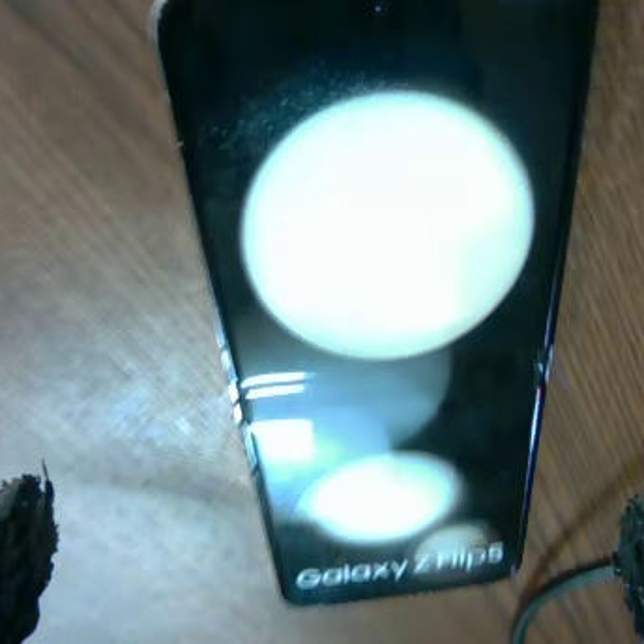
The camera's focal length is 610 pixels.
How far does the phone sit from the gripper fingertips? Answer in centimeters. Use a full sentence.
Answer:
The phone sits 7.2 cm from the gripper's fingertips.
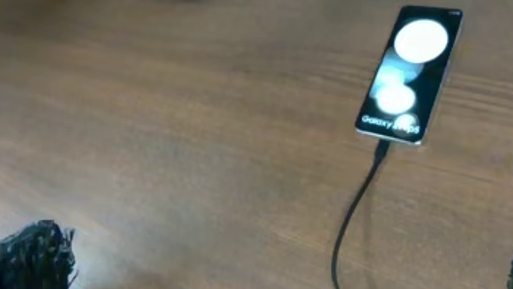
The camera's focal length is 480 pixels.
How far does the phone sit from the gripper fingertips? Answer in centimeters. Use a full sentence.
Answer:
The phone sits 42.0 cm from the gripper's fingertips.
